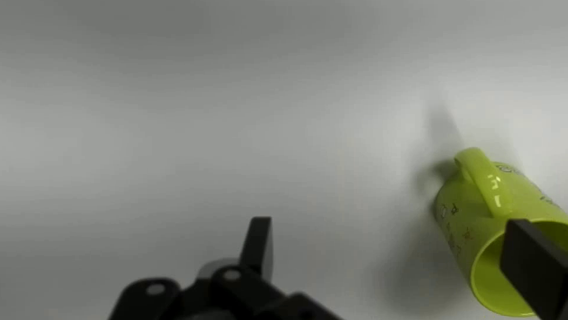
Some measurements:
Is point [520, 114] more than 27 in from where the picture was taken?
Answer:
No
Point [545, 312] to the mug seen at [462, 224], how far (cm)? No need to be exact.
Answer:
Around 19 cm, point to point.
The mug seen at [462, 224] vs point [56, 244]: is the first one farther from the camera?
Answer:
No
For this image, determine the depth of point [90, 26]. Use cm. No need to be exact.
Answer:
About 33 cm.
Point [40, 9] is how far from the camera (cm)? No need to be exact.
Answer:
It's about 33 cm away.
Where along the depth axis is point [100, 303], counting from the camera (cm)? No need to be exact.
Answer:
Around 44 cm.
